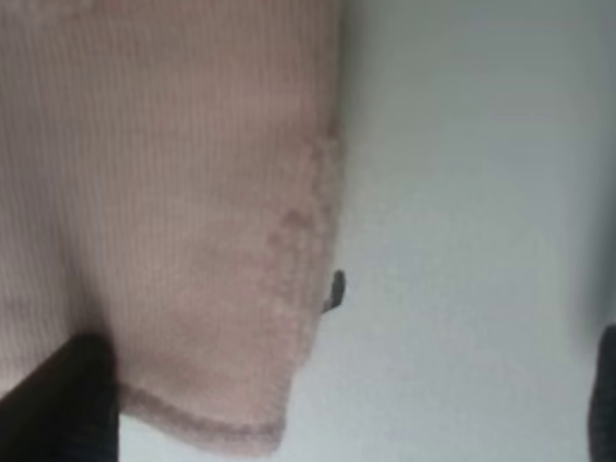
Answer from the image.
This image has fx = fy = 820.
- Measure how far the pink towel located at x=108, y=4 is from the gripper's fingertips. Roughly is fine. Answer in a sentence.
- The gap is 6cm.
